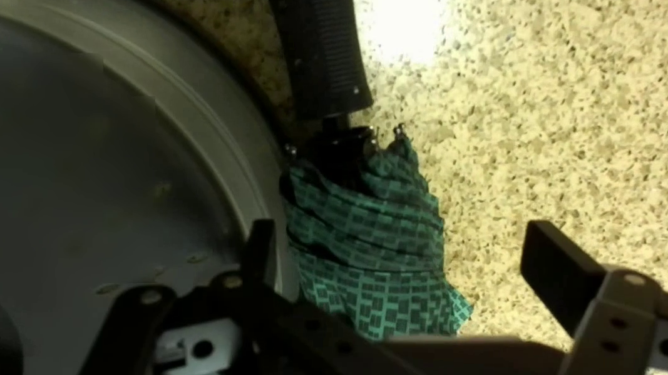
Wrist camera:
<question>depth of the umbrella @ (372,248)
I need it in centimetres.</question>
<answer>18.3 cm</answer>
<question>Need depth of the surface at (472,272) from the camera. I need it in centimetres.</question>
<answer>24.8 cm</answer>
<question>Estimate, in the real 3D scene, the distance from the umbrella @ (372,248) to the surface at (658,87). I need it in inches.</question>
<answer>6.9 in</answer>
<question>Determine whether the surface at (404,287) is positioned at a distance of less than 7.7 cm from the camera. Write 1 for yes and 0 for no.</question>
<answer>0</answer>
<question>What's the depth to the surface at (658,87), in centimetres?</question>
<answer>24.0 cm</answer>
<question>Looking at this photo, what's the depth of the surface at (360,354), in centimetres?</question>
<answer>8.3 cm</answer>
